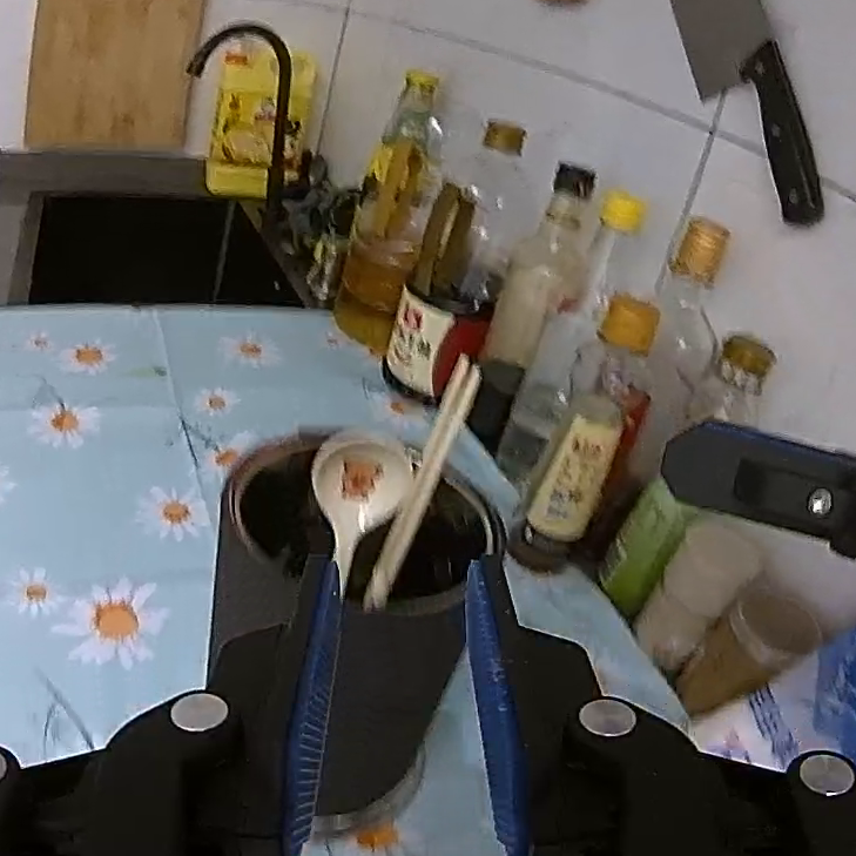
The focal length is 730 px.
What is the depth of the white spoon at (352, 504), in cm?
32.5
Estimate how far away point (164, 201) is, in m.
1.028
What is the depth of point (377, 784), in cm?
29.6
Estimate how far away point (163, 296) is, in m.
1.106
